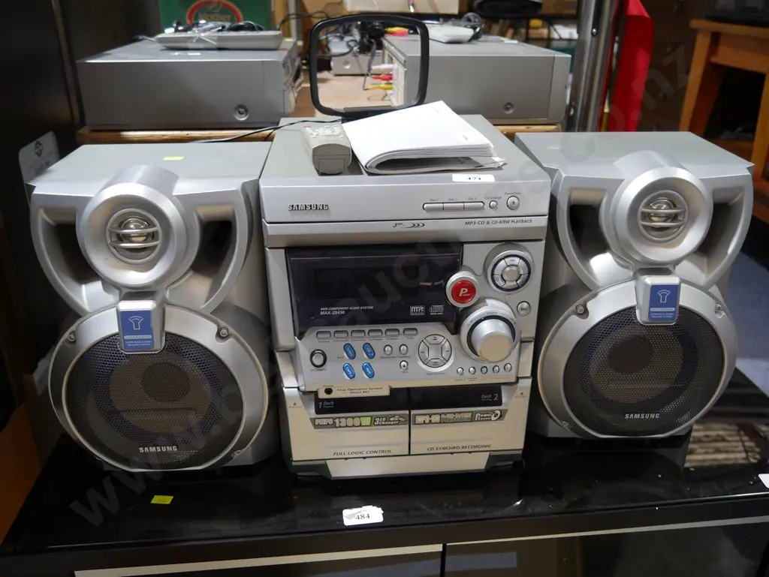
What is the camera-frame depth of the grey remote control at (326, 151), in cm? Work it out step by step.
Edges: (326, 122), (326, 175)
Physical size parallel to the image plane ≈ 5.5 cm
Size in the image = 175 - 122 = 53 px
Focal length ≈ 620 px
Depth = focal length · physical size / size in the image = 620 · 5.5 / 53 = 64.3 cm
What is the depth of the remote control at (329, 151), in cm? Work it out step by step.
Edges: (326, 122), (326, 175)
Physical size parallel to the image plane ≈ 5.5 cm
Size in the image = 175 - 122 = 53 px
Depth = focal length · physical size / size in the image = 620 · 5.5 / 53 = 64.3 cm
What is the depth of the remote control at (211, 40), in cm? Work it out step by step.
Edges: (155, 40), (282, 40)
Physical size parallel to the image plane ≈ 21.6 cm
Size in the image = 282 - 155 = 127 px
Depth = focal length · physical size / size in the image = 620 · 21.6 / 127 = 105.4 cm
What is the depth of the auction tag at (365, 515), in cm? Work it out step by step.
Edges: (342, 517), (383, 513)
Physical size parallel to the image plane ≈ 4.2 cm
Size in the image = √((383 - 342)² + (517 - 513)²) = 41 px
Depth = focal length · physical size / size in the image = 620 · 4.2 / 41 = 63.5 cm
